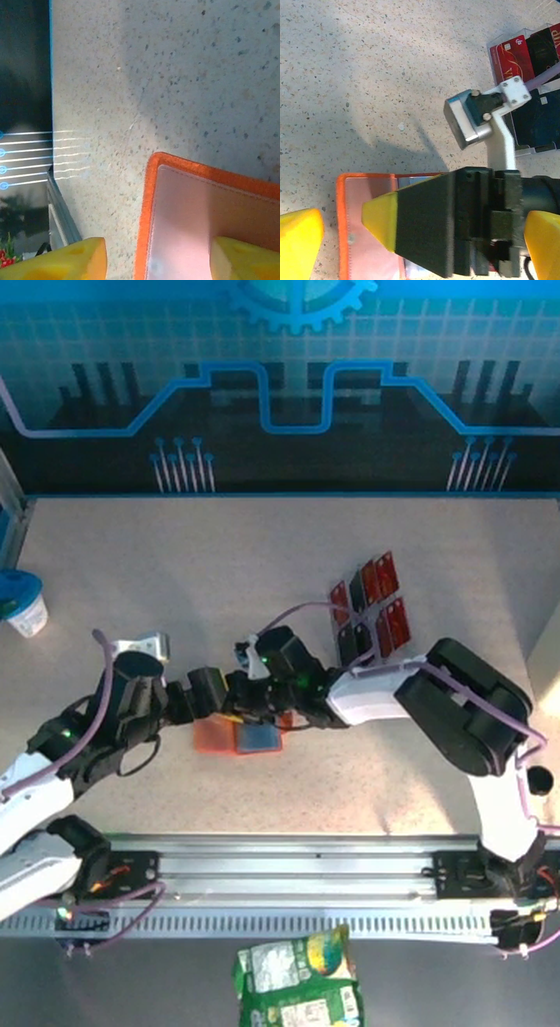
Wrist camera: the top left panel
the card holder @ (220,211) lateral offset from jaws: right by 2.1 centimeters
